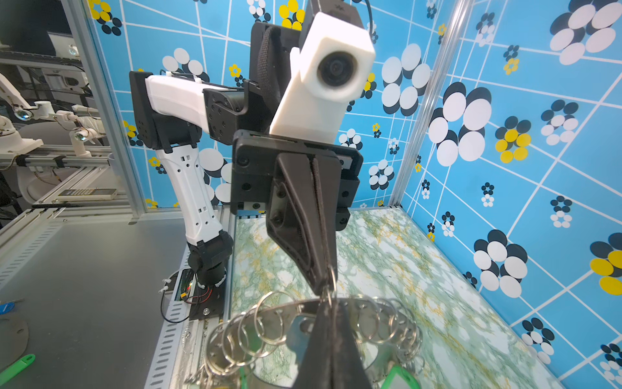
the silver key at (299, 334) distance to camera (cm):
7.2
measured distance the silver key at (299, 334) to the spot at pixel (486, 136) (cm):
81.0
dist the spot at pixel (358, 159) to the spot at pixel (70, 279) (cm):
74.3
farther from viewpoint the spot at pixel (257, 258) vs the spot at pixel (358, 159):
spot at pixel (257, 258)
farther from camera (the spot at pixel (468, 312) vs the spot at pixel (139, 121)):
spot at pixel (468, 312)
